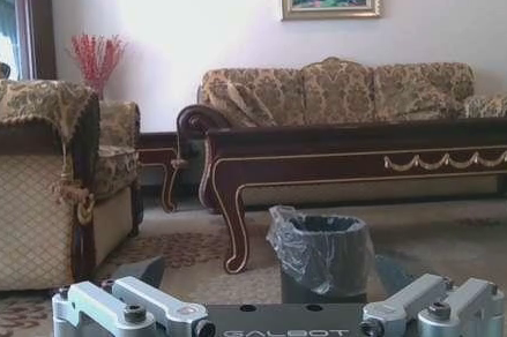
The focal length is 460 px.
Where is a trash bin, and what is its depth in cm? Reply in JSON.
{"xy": [323, 252], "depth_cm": 107.1}
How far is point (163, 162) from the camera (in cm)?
284.5
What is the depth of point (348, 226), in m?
1.24
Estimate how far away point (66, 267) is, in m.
1.36
